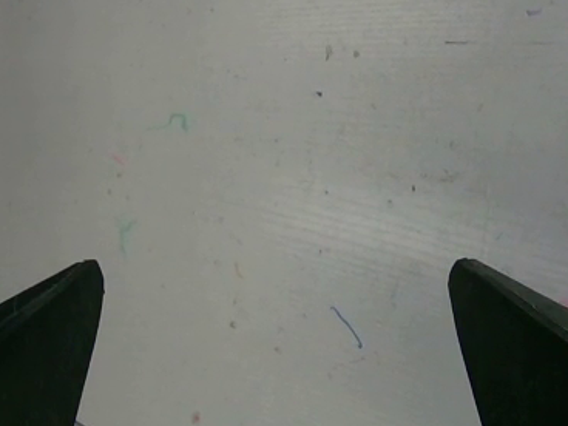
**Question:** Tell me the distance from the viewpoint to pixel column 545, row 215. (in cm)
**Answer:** 24.3

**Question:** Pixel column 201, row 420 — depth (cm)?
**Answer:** 37.6

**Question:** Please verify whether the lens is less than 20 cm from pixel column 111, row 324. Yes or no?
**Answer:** no

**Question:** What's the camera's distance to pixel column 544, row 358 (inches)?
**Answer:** 3.9

